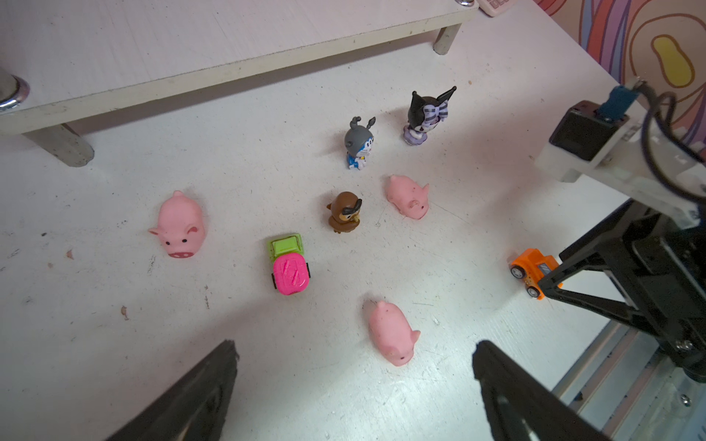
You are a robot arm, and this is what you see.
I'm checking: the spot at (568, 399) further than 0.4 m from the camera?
No.
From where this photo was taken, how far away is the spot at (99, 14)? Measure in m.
0.20 m.
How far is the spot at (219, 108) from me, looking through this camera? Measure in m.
0.27 m.
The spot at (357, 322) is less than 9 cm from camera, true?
No.
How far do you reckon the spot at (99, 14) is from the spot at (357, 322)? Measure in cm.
32 cm.
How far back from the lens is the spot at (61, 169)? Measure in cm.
21 cm.
